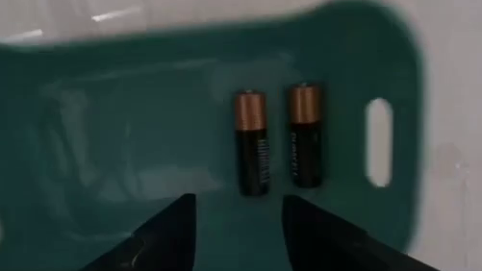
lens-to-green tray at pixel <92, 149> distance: 150mm.
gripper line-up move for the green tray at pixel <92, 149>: 67mm left, 4mm up.
